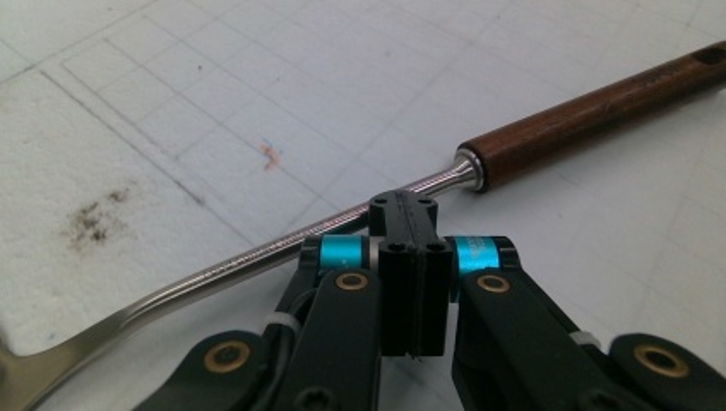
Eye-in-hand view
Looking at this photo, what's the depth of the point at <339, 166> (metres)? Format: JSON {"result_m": 0.13}
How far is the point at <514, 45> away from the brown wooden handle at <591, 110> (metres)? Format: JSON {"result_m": 0.05}
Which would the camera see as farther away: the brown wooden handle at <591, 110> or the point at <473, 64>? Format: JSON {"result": "point at <473, 64>"}
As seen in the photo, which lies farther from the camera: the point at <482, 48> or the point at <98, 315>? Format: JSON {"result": "point at <482, 48>"}
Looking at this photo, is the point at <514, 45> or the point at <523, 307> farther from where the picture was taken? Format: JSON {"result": "point at <514, 45>"}
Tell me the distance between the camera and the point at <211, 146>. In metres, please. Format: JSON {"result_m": 0.13}
